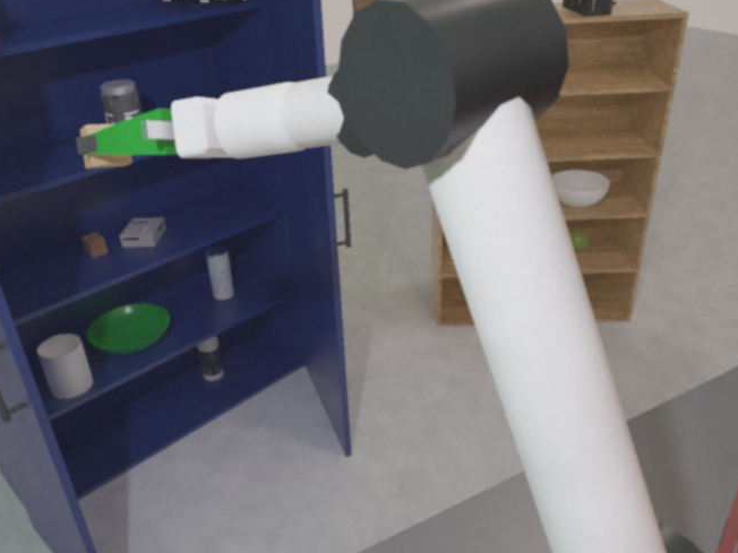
Can you see whether the surface at x=427, y=471 or the surface at x=732, y=446 is farther from the camera?
=> surface at x=427, y=471
Distance from the surface at x=363, y=425 to the surface at x=427, y=471 in centimetres? Leave out the unit.
=> 20.8
distance the surface at x=601, y=376 and the surface at x=477, y=132
I need it in centimetres. Leave out the unit.
=> 10.4
Compare the surface at x=642, y=98 with the surface at x=601, y=376: which one is closer to the camera?
=> surface at x=601, y=376
